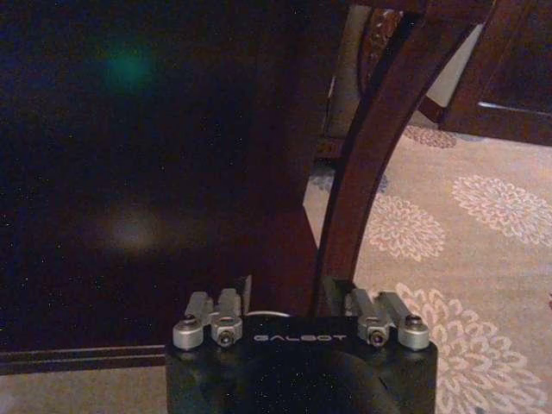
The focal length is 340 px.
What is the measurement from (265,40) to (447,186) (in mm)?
1034

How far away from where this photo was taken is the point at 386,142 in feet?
1.609

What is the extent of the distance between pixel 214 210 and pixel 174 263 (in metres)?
0.192

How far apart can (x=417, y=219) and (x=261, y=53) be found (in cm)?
79.2

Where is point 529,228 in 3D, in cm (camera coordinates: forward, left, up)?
(123.8, -95.1, -6.9)

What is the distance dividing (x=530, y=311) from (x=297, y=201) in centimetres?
71.2

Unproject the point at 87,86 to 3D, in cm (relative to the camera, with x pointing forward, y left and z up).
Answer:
(68.6, 37.9, 25.2)

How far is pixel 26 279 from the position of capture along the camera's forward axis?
0.730 m

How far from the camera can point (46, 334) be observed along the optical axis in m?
0.644

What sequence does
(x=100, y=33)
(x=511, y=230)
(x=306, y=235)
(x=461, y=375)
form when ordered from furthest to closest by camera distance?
(x=511, y=230)
(x=306, y=235)
(x=461, y=375)
(x=100, y=33)

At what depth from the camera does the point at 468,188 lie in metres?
1.400

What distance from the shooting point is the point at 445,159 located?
1.595 meters

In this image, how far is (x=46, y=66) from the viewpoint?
0.635 metres

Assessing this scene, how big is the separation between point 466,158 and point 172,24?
1503 mm

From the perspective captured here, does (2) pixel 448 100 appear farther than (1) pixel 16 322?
Yes

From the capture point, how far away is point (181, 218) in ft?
2.986

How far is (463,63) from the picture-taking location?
5.681 feet

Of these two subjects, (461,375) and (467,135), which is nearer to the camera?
(461,375)

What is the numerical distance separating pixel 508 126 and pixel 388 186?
3.418 feet

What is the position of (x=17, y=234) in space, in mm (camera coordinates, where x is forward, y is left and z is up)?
(770, 586, -57)

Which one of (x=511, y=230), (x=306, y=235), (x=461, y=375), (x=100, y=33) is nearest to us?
(x=100, y=33)

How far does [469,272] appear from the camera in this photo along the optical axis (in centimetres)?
101.5

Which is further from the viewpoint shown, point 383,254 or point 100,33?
point 383,254
